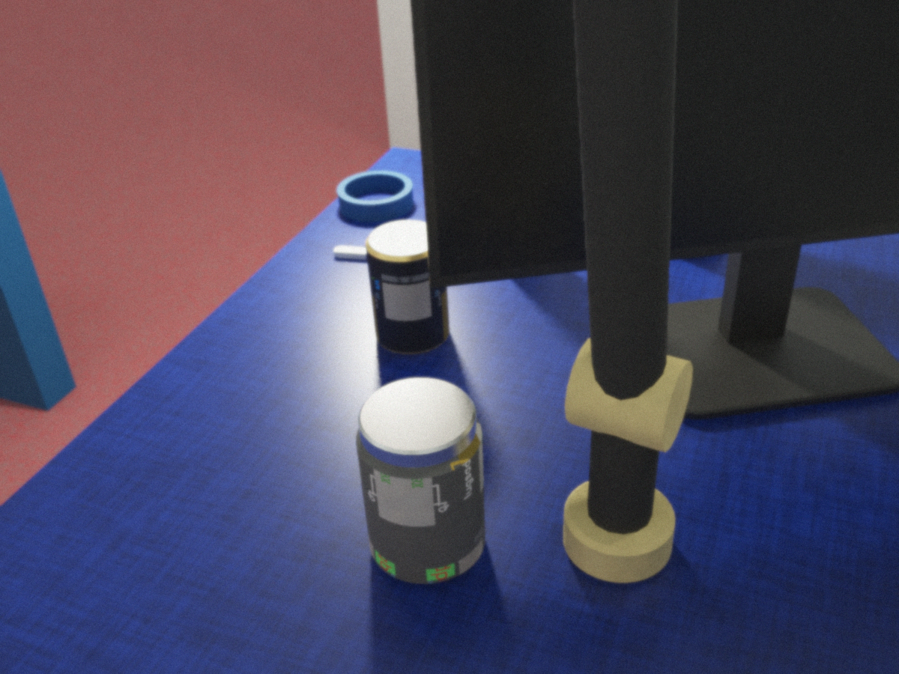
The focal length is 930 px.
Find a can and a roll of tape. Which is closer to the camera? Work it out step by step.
Can: pixel (404, 290), depth ≈ 85.0 cm
Roll of tape: pixel (373, 185), depth ≈ 118.9 cm
Comparison: 85.0 < 118.9
Closer: can
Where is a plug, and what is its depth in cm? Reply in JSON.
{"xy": [350, 252], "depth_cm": 104.8}
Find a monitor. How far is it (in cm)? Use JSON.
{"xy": [740, 178], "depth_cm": 76.1}
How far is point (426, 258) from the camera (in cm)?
83.8
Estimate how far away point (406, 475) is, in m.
0.602
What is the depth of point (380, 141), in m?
2.961
